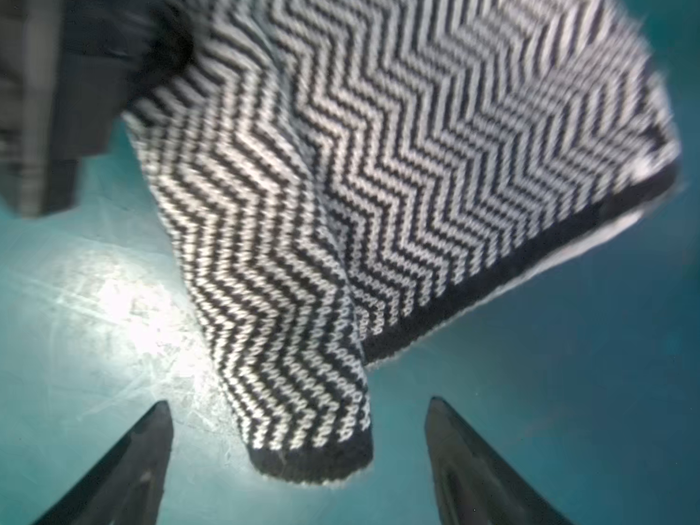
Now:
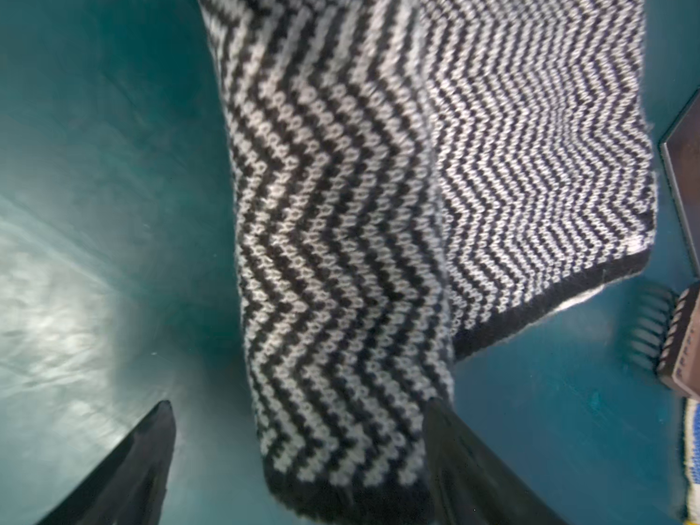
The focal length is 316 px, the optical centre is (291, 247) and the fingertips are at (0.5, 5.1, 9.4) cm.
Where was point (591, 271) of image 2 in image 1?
[583, 213]
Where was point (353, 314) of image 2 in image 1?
[272, 322]
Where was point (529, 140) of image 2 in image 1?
[459, 107]
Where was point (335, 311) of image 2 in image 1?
[256, 323]
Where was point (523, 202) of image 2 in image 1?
[467, 169]
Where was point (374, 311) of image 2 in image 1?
[288, 317]
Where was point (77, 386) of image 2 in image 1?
[139, 399]
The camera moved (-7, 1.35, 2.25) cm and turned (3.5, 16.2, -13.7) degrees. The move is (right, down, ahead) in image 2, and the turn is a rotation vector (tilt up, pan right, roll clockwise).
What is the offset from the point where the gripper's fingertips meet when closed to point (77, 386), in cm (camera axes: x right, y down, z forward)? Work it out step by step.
In image 1: (139, 399)
Lens distortion: small
With the camera's turn undone = (139, 399) rotated by (-3.5, -16.2, 13.7) degrees = (-47, 399)
Parallax in x = -47 − 77 = -124 px
Pixels from centre = -47 − 291 = -338 px
Depth = (focal length × move right − pixels from centre × move ahead) / parallax = (316 × (-7) − (-338) × 2.25) / (-124) = (-2212 − (-760.5)) / (-124) = -1451.5 / (-124) = 11.7 cm
Right of the camera ≈ -8.0 cm
Down from the camera ≈ 4.8 cm
Offset = (right, down, depth) − fingertips = (-8.0, 4.8, 11.7) − (0.5, 5.1, 9.4) = (-8.5, -0.3, 2.3) cm
Between the fingers? no
